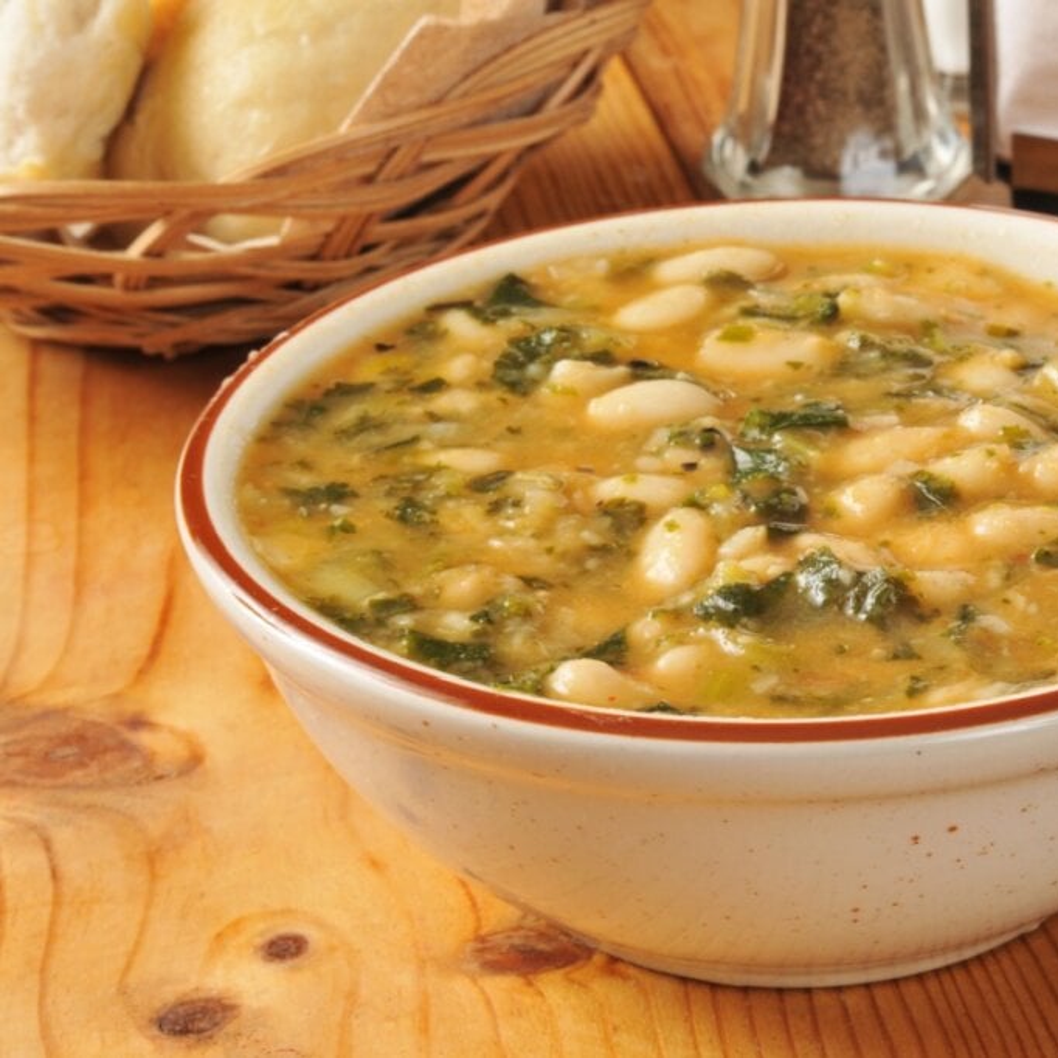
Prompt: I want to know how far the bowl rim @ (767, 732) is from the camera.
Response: Approx. 14.0 inches

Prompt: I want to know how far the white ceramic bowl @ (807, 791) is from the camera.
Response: Approx. 14.1 inches

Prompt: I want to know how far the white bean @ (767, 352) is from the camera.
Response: Approx. 18.7 inches

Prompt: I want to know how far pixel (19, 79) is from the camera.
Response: Approx. 21.7 inches

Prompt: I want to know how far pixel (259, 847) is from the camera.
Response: Approx. 17.5 inches

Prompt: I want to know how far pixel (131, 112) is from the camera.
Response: Approx. 22.5 inches

